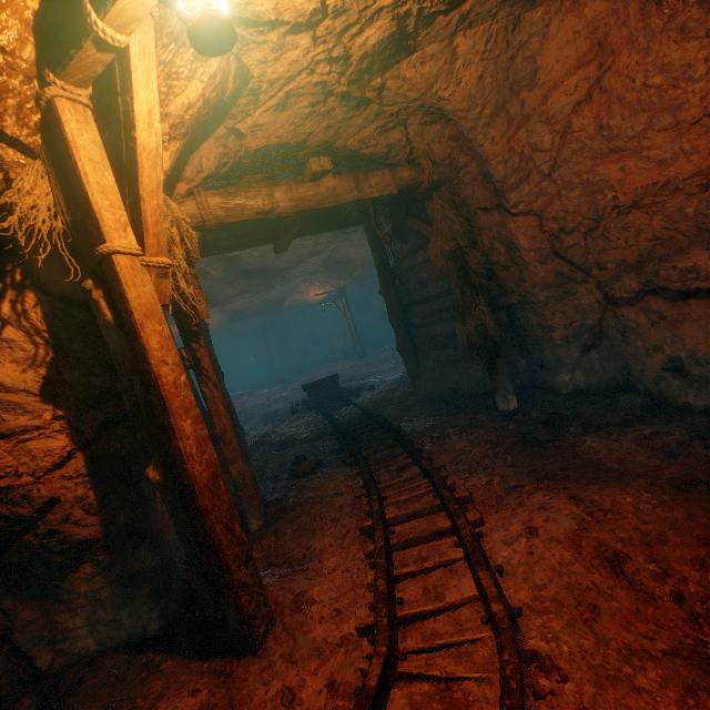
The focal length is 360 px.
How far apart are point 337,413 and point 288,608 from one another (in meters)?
6.20

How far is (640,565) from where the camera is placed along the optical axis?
216 cm

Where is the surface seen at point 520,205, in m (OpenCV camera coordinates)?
(2.20, -1.98, 4.71)

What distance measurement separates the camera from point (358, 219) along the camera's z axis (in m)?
7.61

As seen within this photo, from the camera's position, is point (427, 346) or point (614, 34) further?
point (427, 346)

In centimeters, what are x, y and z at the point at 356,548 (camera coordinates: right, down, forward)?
(2, 189, 346)

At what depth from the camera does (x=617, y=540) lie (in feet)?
7.72

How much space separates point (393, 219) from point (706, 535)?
6.46m

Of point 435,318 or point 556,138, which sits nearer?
point 556,138

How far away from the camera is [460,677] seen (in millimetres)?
1889

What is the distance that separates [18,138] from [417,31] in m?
3.50

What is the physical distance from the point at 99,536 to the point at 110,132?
324cm

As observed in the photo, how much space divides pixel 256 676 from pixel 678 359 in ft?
16.5

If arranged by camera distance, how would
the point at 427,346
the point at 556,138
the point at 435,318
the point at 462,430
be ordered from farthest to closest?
the point at 427,346 > the point at 435,318 > the point at 462,430 > the point at 556,138

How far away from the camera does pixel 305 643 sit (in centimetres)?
248

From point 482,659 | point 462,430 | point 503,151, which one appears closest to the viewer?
point 482,659

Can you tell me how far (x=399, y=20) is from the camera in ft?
10.8

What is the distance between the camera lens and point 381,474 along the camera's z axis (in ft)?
15.5

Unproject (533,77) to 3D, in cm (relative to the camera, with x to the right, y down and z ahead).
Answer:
(202, -316, 403)

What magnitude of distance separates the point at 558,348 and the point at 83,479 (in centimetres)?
604

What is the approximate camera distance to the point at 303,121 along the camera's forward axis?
420 centimetres

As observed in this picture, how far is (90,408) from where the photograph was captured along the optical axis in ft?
9.63

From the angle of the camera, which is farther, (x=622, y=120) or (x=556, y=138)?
(x=556, y=138)
